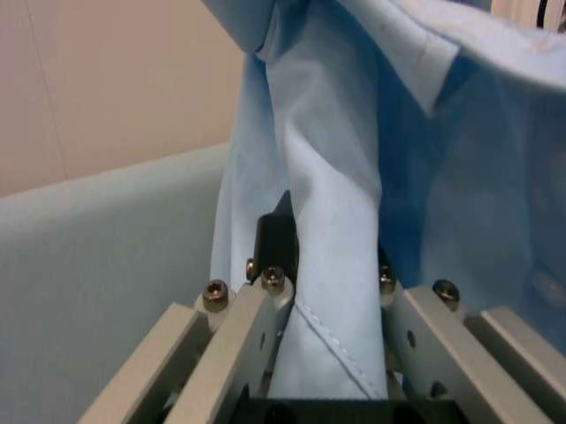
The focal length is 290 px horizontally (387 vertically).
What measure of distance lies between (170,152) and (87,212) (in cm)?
20.0

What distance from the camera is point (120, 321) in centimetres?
53.6

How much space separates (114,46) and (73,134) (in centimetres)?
14.6

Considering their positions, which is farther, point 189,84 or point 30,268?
point 189,84

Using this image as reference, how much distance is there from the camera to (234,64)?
0.713 meters

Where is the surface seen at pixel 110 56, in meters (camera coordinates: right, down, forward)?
(-0.321, -0.224, 0.539)

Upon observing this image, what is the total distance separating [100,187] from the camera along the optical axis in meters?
0.517

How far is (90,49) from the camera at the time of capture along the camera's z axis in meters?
0.516

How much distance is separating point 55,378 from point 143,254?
203 mm

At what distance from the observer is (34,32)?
463 mm

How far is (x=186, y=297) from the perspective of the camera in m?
0.609

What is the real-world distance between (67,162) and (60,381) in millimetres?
289

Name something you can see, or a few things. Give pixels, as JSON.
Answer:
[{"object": "shirt", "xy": [336, 177]}]

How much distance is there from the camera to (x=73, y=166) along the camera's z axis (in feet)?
1.736

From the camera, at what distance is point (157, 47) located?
59.1 centimetres

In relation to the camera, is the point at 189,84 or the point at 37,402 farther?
the point at 189,84

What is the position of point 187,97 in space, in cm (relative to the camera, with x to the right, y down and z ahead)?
(-21.2, -19.8, 64.9)
